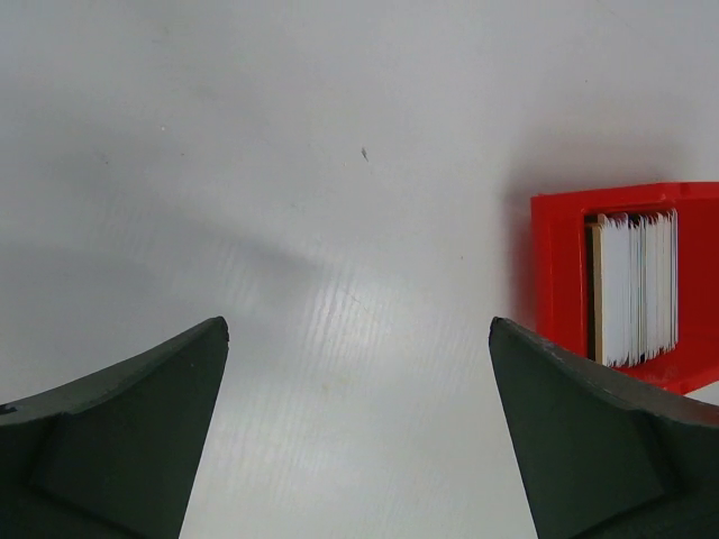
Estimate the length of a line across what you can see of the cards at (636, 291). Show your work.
Real size ≈ 8.9 cm
Opposite edges: (634, 214), (638, 363)
Apparent size = sqrt((638 - 634)^2 + (363 - 214)^2) = 149 px
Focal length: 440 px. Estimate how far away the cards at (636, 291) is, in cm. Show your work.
Distance from the camera = focal length * real size / apparent size = 440 * 8.9 / 149 = 26.3 cm
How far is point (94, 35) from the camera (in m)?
0.190
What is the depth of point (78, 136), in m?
0.193
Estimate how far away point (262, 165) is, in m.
0.226
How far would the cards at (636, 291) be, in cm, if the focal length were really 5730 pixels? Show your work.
Distance from the camera = focal length * real size / apparent size = 5730 * 8.9 / 149 = 342.3 cm
